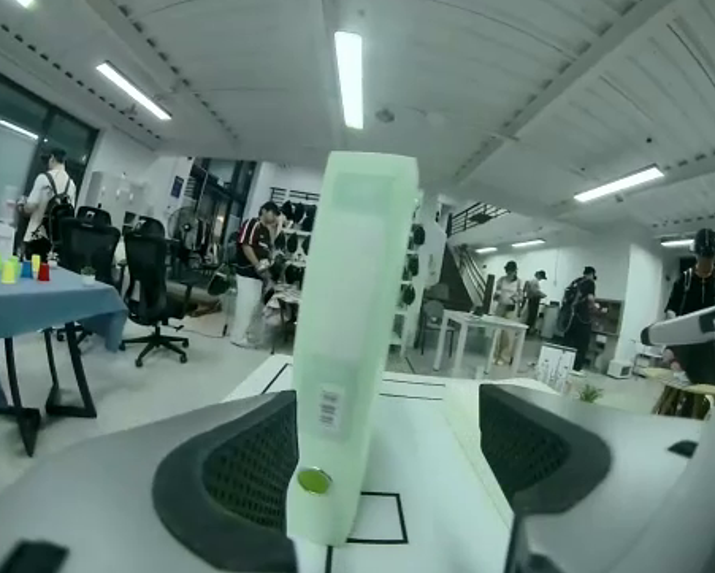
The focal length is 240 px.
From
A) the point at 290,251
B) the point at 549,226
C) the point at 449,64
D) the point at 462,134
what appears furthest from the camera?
the point at 549,226

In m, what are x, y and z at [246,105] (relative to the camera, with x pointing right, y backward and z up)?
(-1.542, -2.610, 2.367)

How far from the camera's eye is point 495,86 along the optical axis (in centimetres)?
155.6

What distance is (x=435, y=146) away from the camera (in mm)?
2909

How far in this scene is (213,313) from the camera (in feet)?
11.980

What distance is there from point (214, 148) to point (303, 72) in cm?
260.6

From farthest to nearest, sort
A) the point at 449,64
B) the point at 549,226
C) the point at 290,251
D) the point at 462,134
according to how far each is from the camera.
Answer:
the point at 549,226, the point at 290,251, the point at 462,134, the point at 449,64

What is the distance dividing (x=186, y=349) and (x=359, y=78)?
9.550 ft

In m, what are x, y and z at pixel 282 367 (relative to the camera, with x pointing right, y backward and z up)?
(-0.173, -0.535, -0.186)

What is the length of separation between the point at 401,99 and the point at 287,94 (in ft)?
4.409

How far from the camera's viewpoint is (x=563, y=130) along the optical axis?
171.2 centimetres

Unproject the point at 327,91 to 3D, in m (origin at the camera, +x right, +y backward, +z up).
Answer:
(-0.344, -1.953, 1.905)

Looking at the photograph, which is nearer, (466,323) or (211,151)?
(466,323)

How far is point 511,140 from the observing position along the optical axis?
1.947 metres

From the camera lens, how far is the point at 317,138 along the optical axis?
10.855 feet

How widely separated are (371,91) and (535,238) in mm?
4166

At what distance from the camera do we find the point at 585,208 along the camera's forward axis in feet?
9.528

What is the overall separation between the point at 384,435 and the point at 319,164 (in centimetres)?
421.7

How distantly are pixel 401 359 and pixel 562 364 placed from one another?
2723 millimetres

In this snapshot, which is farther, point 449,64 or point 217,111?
point 217,111

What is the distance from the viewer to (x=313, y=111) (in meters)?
2.625

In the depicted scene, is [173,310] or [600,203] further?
[600,203]

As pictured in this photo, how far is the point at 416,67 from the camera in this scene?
1.631 metres
